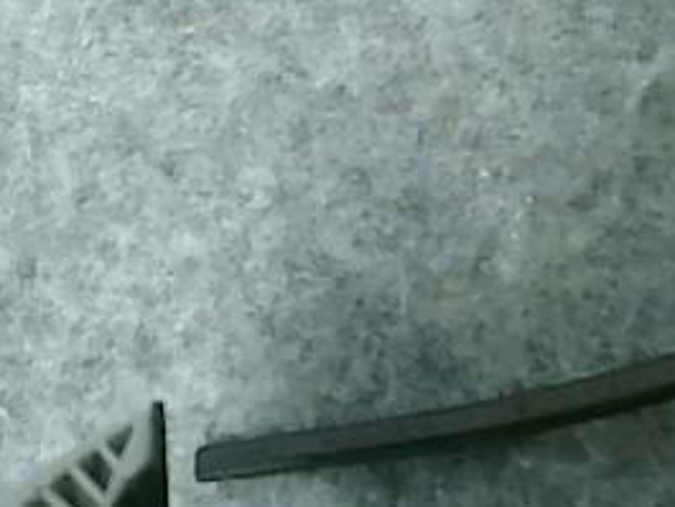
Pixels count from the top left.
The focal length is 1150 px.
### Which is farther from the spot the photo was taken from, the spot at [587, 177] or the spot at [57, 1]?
the spot at [57, 1]

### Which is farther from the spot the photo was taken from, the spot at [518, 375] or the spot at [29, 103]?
the spot at [29, 103]

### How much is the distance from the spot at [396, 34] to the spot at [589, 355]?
approximately 2 inches

